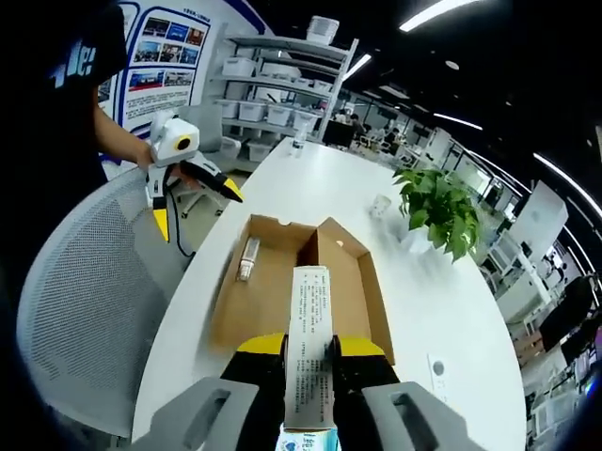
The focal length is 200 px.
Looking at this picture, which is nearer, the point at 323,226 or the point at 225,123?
the point at 323,226

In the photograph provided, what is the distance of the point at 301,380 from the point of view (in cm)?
8.8

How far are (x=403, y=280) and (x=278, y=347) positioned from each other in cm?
54.6

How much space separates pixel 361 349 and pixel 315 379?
1.19 inches

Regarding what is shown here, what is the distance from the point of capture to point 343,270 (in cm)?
42.9

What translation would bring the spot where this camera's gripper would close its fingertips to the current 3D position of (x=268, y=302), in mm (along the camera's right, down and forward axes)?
(-93, 63, 245)

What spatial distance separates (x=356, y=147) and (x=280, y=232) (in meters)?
5.046

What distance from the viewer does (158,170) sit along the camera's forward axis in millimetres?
243

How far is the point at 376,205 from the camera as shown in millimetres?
763

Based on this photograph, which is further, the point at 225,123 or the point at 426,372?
the point at 225,123

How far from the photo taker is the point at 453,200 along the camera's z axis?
1.524ft

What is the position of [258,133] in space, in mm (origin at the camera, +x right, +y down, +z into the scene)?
(-808, -1689, 2700)

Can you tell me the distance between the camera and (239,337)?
30.1 centimetres

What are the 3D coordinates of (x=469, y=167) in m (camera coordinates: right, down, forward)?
(4.665, -2.176, 4.118)

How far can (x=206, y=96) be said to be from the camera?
1593 mm

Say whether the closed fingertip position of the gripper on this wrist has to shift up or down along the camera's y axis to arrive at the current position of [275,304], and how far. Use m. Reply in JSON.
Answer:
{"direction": "down", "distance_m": 0.068}

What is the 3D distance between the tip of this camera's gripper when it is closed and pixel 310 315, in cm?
1.5

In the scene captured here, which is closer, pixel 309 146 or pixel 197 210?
pixel 309 146

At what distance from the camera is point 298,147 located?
3.450 ft

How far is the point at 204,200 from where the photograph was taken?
5.804 ft

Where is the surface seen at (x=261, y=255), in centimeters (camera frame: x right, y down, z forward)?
(-11.5, 3.1, 45.8)

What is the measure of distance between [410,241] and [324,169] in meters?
0.626

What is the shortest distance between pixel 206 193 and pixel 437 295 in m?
1.965

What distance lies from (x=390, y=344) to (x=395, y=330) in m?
0.102

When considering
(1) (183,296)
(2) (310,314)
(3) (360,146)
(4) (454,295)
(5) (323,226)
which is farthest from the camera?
(3) (360,146)

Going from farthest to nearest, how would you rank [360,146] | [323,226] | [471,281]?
[360,146] → [471,281] → [323,226]

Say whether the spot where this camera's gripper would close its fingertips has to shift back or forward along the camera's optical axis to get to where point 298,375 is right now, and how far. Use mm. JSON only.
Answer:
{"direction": "back", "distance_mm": 38}
